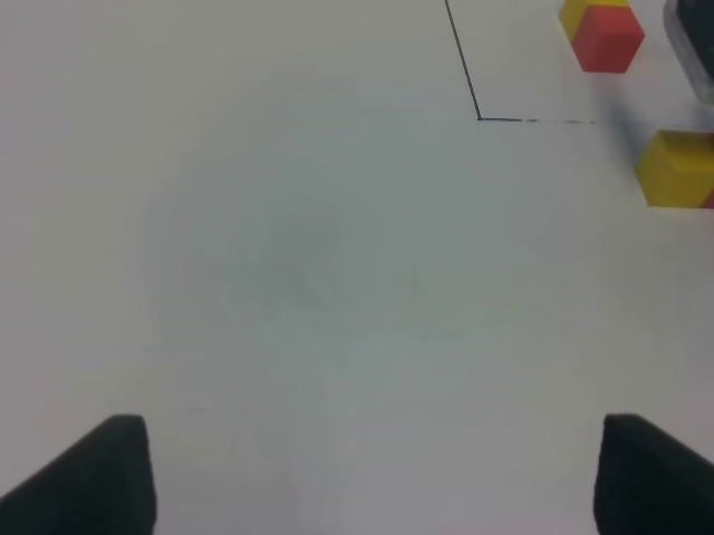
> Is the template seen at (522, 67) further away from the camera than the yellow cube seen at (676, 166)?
Yes
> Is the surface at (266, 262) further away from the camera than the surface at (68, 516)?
Yes
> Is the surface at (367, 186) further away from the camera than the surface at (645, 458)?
Yes
